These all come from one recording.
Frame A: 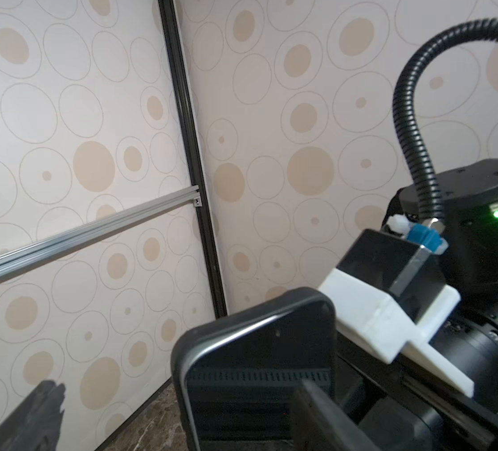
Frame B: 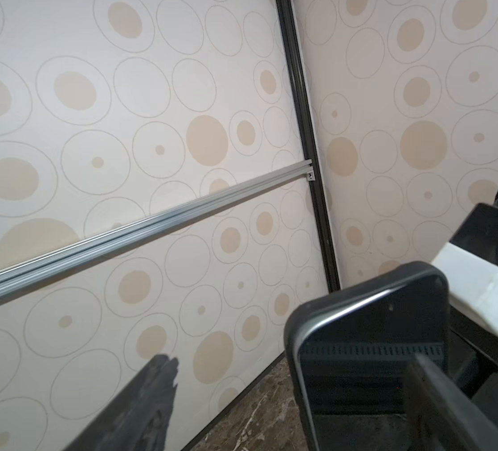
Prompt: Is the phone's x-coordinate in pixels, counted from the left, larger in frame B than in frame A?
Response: Yes.

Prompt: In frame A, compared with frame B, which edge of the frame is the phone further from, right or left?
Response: Right.

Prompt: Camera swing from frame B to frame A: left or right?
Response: Right.

